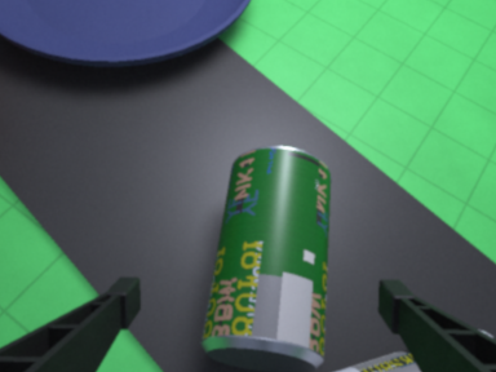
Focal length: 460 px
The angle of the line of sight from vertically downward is 31°.
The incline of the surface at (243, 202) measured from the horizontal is 44°.
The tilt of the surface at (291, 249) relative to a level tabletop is 11°.
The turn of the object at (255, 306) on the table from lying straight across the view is 83°.
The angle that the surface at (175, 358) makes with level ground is 0°.
